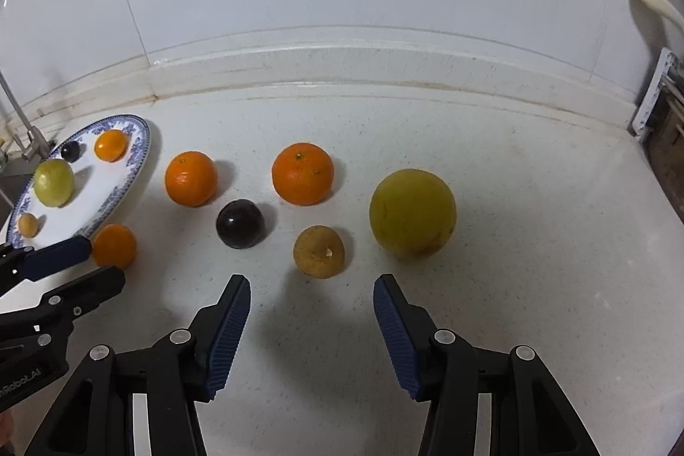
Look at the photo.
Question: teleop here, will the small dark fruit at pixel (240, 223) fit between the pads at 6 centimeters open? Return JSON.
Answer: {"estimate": true}

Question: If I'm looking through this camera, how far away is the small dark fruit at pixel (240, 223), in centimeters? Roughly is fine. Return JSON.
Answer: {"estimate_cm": 17}

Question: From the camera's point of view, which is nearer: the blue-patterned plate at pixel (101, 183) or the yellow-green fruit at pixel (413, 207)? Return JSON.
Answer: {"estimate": "yellow-green fruit"}

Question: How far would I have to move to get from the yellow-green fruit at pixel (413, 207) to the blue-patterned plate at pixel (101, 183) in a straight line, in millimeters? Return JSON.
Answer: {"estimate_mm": 273}

